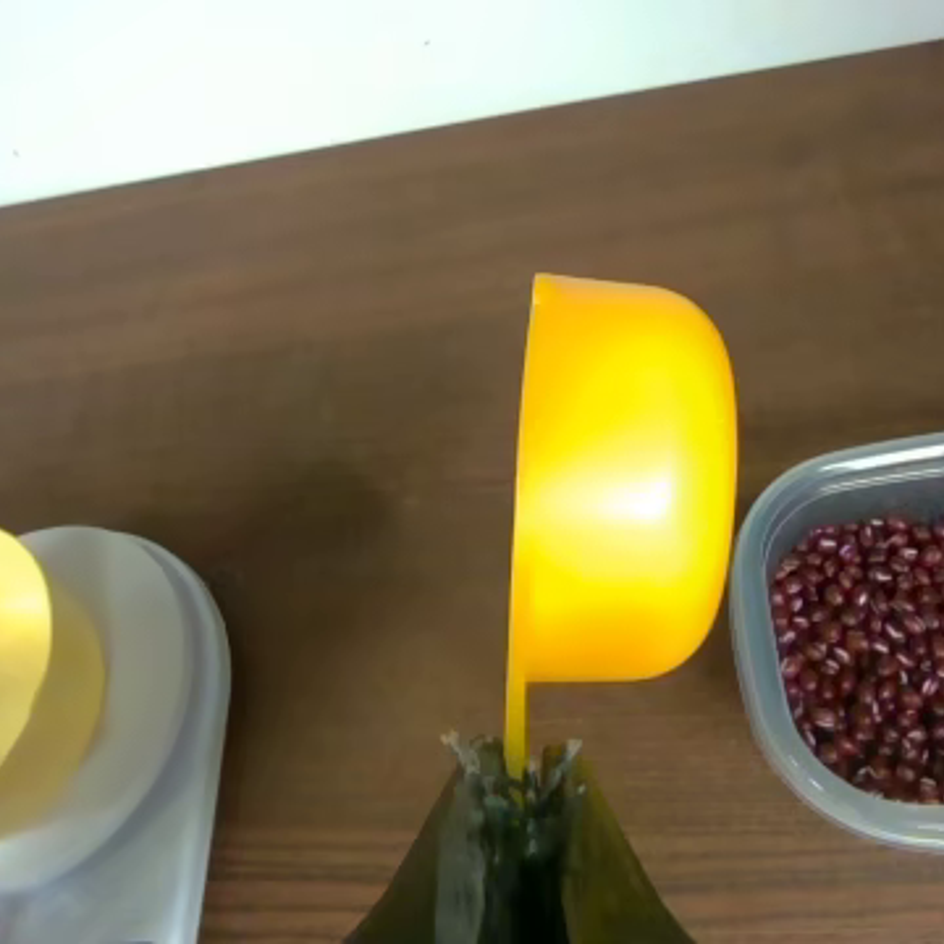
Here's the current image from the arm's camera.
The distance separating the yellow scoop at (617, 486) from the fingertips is 1.4 inches.
